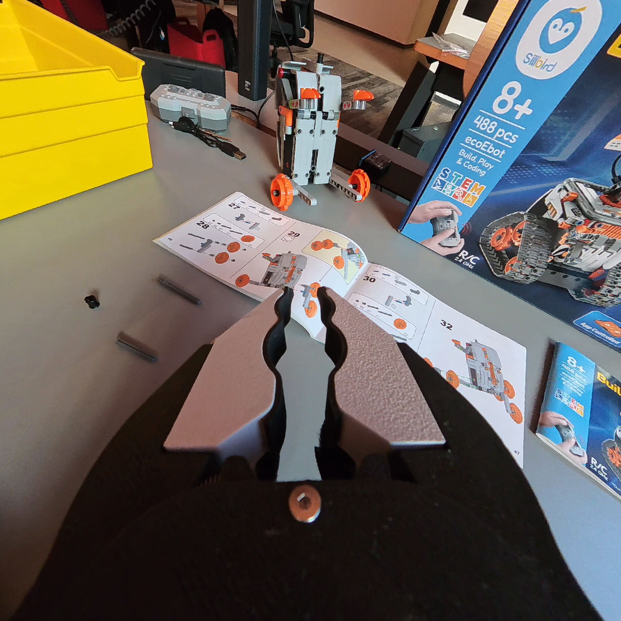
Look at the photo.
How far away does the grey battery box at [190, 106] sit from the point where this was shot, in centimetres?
About 39.0 cm.
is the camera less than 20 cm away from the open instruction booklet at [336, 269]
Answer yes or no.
No.
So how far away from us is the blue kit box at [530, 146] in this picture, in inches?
About 9.5 in.
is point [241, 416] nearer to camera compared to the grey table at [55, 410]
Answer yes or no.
Yes.
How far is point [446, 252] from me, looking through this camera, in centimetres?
About 34.0 cm.
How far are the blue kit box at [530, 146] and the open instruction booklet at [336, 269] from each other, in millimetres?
About 198 mm.
